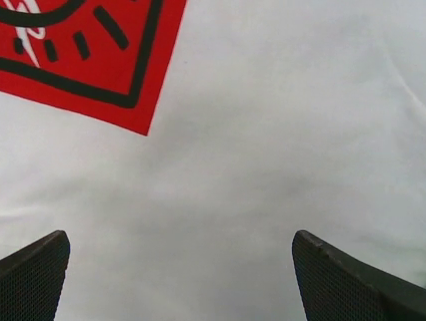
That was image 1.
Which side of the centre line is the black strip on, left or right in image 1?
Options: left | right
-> left
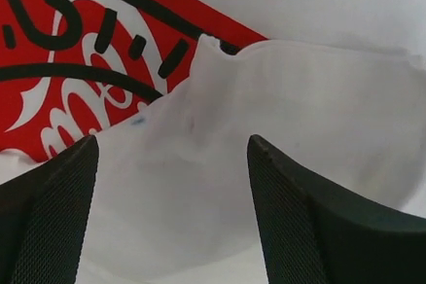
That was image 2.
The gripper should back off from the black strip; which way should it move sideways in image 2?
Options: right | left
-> right
